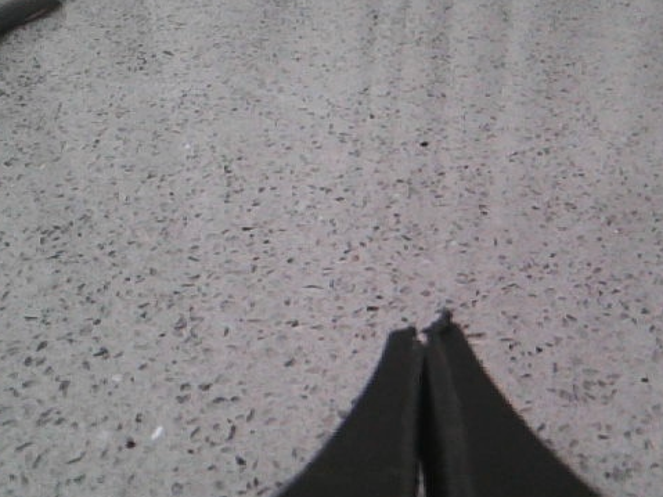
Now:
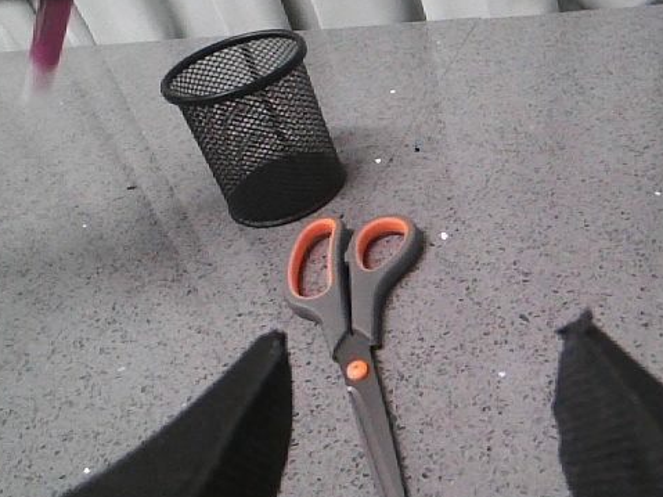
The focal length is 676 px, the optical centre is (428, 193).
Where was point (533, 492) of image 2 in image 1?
[140, 168]
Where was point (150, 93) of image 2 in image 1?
out of view
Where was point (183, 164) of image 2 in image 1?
out of view
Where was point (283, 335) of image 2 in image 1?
on the gripper
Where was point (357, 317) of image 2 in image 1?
out of view
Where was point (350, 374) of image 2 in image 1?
out of view
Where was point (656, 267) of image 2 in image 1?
[318, 24]
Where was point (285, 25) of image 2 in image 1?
out of view
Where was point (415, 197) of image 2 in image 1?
out of view
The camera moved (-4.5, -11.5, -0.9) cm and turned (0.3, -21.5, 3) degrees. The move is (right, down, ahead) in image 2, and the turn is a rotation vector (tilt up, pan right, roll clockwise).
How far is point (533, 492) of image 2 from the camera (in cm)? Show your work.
Same point in image 1: (140, 168)
Lens distortion: small
Without the rotation = (140, 168) rotated by (-0.3, 21.5, -3) degrees = (409, 181)
Shift in y = 181 − 492 = -311 px
Pixels from centre = 181 − 193 = -12 px
Depth = (focal length × move down − pixels from centre × move ahead) ÷ shift = (676 × (-11.5) − (-12) × (-0.9)) ÷ (-311) = (-7774 − 10.8) ÷ (-311) = -7784.8 ÷ (-311) = 25.0 cm
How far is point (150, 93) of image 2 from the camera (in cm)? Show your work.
Same point in image 1: out of view, so can't triangulate
Depth ≈ 65.8 cm
